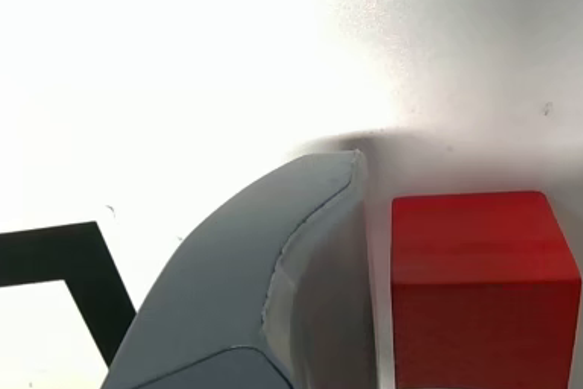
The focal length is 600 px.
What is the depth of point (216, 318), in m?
0.081
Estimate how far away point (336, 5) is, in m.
0.136
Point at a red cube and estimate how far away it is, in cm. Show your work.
Location: (486, 280)
Edge pixels: (392, 297), (579, 297)
Size in the image = 579 − 392 = 187 px
True size ≈ 3.8 cm
Depth = focal length × true size / size in the image = 600 × 3.8 / 187 = 12.2 cm
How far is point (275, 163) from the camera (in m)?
0.156
